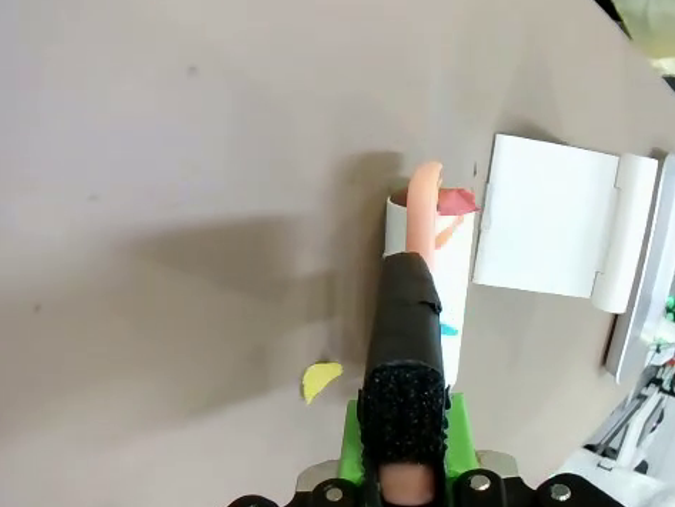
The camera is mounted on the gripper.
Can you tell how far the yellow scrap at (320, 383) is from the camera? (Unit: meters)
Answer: 0.259
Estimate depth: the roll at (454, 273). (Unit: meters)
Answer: 0.313
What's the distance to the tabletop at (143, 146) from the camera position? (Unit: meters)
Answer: 0.168
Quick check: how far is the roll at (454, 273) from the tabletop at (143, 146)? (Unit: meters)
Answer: 0.207
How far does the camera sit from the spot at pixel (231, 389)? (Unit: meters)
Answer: 0.220
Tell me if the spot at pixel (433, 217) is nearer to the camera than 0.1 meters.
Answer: No
